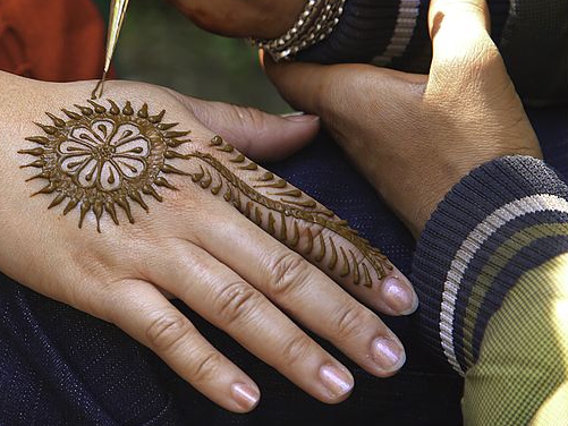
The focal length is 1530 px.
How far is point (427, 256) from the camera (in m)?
0.52
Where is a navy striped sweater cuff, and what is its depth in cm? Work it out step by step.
Location: (485, 249)
Opposite edges: (429, 342), (542, 161)
Size in the image = sqrt((542 - 429)**2 + (342 - 161)**2) = 213 px
Actual size ~ 7.1 cm
Distance = focal length * actual size / size in the image = 1530 * 7.1 / 213 = 51.0 cm
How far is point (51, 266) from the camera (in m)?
0.52
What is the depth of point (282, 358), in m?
0.51
